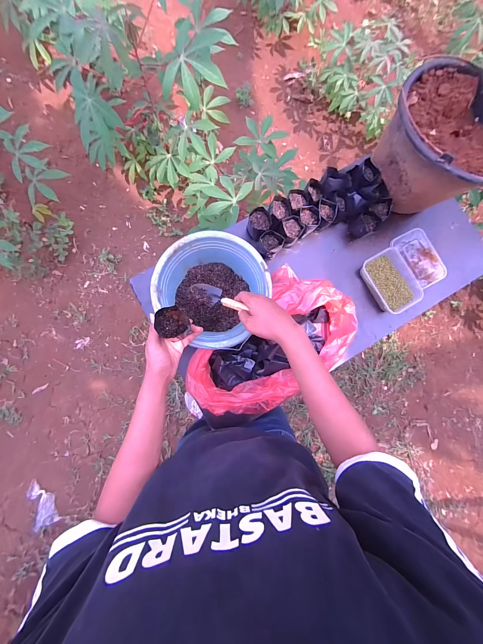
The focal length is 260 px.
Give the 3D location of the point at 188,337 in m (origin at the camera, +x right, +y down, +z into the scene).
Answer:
(-0.108, 0.032, 0.540)

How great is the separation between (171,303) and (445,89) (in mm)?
843

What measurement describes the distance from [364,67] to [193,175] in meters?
1.153

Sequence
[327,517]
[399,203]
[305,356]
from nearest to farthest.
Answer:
[327,517]
[305,356]
[399,203]

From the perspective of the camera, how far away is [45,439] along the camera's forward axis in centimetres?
132.8

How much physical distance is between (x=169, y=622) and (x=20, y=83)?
2304mm

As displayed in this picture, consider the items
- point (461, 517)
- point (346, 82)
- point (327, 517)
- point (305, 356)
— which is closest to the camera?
point (327, 517)

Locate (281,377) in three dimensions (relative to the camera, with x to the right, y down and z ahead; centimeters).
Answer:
(9.9, 13.6, 64.5)

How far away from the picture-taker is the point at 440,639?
0.527ft

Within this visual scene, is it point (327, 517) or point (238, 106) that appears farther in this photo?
point (238, 106)

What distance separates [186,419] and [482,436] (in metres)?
1.713

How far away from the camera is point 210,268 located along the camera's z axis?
0.670m

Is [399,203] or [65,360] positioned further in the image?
[65,360]

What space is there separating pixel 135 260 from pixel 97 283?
0.757ft

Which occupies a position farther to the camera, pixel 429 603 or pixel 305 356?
pixel 305 356

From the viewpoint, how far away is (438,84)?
634mm

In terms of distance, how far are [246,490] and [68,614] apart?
0.622 ft

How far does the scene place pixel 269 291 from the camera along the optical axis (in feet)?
1.904

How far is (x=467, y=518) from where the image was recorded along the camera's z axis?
144.1 cm

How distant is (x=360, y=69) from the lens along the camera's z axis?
139.9 cm

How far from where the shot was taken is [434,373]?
1.524 m

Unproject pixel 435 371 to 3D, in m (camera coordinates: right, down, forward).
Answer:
(1.129, 0.291, 1.524)

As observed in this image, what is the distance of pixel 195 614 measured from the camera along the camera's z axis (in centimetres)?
18.8
